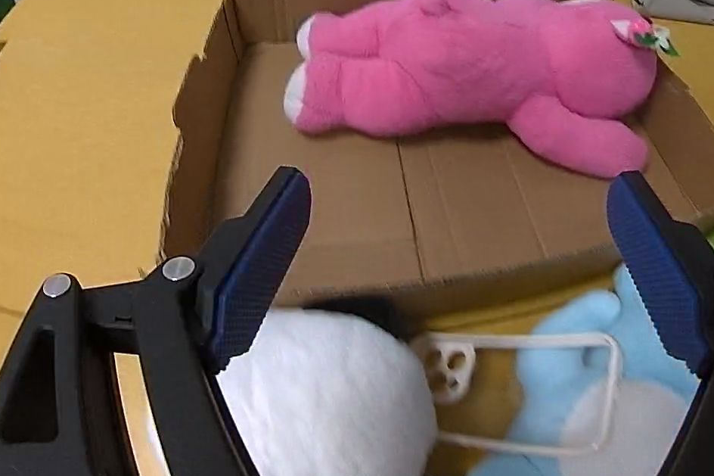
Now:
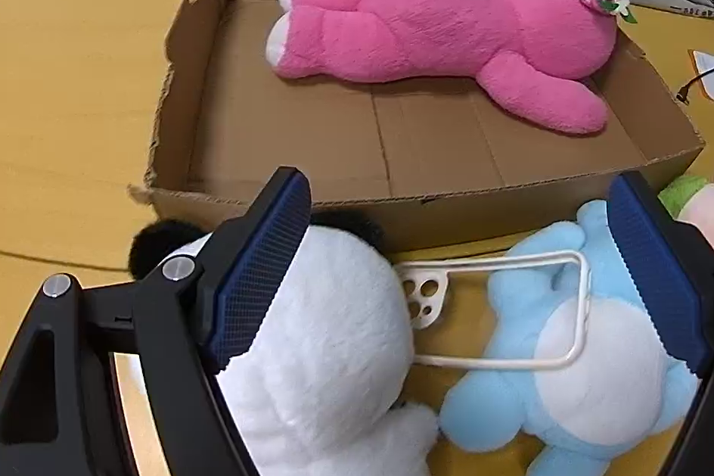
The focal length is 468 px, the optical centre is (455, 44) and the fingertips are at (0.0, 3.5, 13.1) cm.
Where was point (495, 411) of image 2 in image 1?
out of view
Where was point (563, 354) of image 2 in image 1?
[590, 443]
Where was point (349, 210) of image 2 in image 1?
[371, 290]
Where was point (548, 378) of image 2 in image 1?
[575, 465]
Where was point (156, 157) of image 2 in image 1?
[166, 236]
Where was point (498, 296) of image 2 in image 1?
[526, 373]
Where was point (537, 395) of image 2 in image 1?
out of view
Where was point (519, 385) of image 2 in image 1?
[545, 470]
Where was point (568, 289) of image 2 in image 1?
[599, 368]
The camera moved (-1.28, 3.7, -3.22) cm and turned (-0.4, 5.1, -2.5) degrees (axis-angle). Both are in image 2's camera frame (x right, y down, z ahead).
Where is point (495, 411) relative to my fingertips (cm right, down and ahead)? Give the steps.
Same point in image 1: out of view, so can't triangulate
Estimated depth ≈ 19.6 cm
Right of the camera ≈ 2.2 cm
Down from the camera ≈ 19.9 cm
Offset = (right, down, depth) - fingertips = (2.2, 19.9, 19.6) - (0.0, 3.5, 13.1) = (2.2, 16.4, 6.5) cm
Would the fingertips close on that exact spot? no
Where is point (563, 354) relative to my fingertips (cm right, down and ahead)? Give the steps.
Same point in image 1: (590, 443)
Lens distortion: too large to triangulate
Estimated depth ≈ 20.1 cm
Right of the camera ≈ 5.7 cm
Down from the camera ≈ 16.2 cm
Offset = (right, down, depth) - fingertips = (5.7, 16.2, 20.1) - (0.0, 3.5, 13.1) = (5.7, 12.7, 7.0) cm
Would the fingertips close on that exact spot? no
